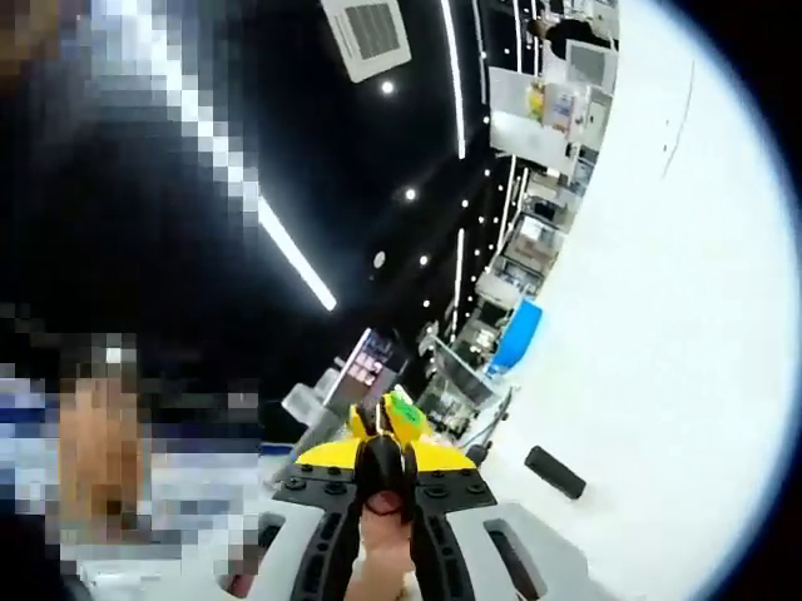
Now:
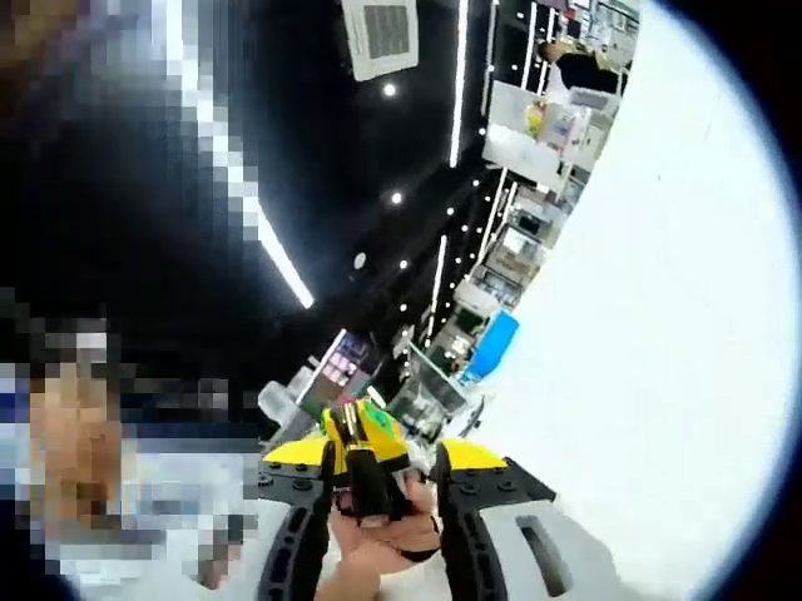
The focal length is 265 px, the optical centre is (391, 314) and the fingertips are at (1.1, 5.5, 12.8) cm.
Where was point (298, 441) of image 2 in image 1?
[328, 443]
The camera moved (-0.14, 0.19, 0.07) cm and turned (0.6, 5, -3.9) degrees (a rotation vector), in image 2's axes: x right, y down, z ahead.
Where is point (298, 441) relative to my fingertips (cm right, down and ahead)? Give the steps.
In image 1: (328, 443)
Lens distortion: too large to triangulate
Depth ~ 9.9 cm
Right of the camera ~ -4.0 cm
Down from the camera ~ 5.4 cm
Offset = (right, down, depth) - fingertips = (-4.0, 5.4, 9.9) - (1.1, 5.5, 12.8) = (-5.1, -0.1, -2.9) cm
Between the fingers? no
